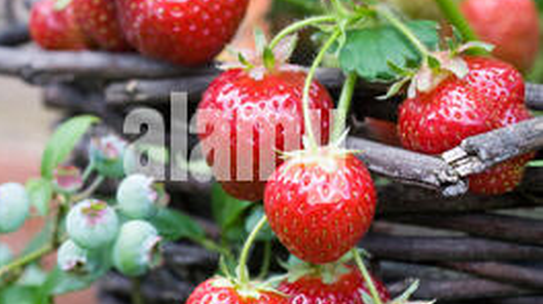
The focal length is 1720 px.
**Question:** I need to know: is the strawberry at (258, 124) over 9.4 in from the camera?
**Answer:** Yes.

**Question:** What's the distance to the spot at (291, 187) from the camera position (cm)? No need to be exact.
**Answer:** 40 cm.

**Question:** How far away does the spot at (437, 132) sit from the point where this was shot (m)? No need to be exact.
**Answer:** 0.41 m.

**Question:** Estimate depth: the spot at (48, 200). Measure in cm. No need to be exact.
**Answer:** 47 cm.

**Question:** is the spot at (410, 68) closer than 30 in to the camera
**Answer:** Yes.

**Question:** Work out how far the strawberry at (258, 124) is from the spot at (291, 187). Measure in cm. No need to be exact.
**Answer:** 3 cm.

